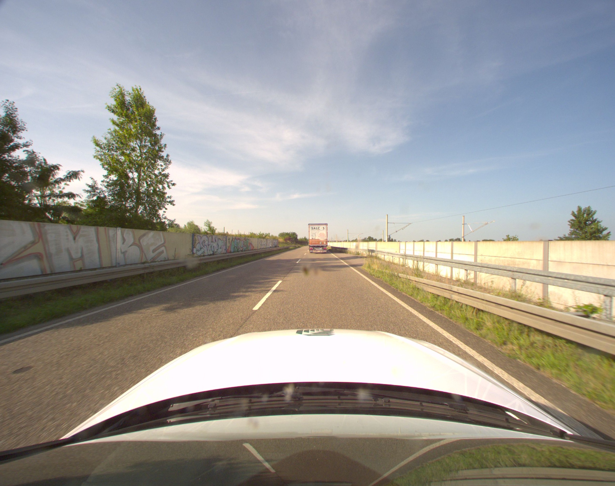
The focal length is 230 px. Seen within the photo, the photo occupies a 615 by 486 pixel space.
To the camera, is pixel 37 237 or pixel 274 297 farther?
pixel 37 237

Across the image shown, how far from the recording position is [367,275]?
33.2ft

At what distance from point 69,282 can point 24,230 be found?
9.32 feet

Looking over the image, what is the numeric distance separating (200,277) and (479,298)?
10066 mm

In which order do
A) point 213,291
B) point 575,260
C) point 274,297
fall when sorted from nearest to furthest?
point 274,297 < point 213,291 < point 575,260

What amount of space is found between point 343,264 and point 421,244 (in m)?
13.8

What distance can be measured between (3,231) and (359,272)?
39.3ft

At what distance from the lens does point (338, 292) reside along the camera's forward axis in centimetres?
678

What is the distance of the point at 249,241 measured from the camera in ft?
96.5

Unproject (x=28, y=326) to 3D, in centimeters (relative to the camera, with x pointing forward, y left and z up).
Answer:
(425, 522, -155)

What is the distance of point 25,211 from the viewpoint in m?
12.4

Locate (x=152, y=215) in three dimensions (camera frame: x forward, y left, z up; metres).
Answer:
(16.78, 11.62, 1.89)

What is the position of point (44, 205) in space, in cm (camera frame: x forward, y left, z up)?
(1362, 1586, 210)

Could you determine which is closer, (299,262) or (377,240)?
(299,262)

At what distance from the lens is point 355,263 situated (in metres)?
15.9

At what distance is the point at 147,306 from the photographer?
5.57 meters

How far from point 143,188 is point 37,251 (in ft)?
38.3

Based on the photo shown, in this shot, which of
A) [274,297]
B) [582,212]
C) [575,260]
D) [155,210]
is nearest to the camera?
[274,297]

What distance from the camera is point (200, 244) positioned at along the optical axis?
55.8 feet

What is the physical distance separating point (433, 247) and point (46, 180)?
28381mm

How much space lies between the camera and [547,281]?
5.31 meters

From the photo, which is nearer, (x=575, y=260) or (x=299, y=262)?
(x=575, y=260)

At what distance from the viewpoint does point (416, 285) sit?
6725 mm
